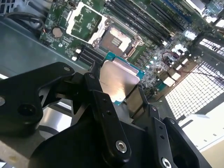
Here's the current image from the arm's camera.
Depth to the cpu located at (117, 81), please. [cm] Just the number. 14.5
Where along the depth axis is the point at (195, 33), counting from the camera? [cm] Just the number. 28.8
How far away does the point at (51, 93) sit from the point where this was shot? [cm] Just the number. 9.6
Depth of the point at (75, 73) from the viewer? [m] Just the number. 0.111
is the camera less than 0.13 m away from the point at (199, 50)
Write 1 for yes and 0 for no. 0
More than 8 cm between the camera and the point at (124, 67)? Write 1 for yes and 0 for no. 1
